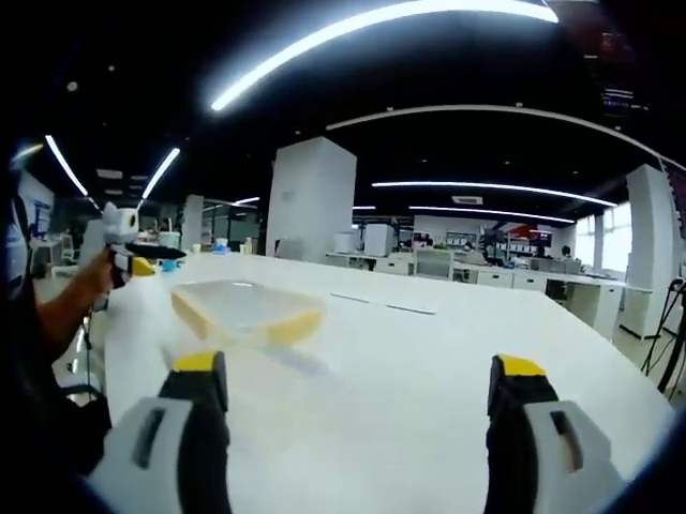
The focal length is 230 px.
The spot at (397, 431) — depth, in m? ~0.147 meters.
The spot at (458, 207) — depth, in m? ~5.338 meters.
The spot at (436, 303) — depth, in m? ~0.600 meters.
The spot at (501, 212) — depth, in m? ~4.952 meters.
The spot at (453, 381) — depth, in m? ~0.218 meters.
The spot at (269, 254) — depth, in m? ~3.566 meters.
